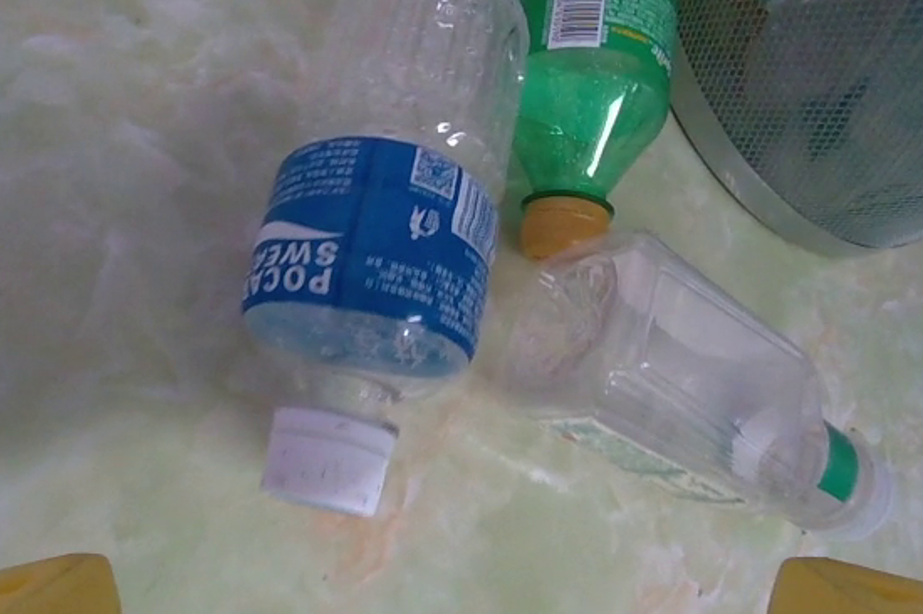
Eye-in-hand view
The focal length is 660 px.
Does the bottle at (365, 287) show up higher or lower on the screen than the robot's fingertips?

Higher.

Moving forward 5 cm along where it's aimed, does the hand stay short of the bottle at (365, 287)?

Yes.

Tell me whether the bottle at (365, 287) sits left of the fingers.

Yes.

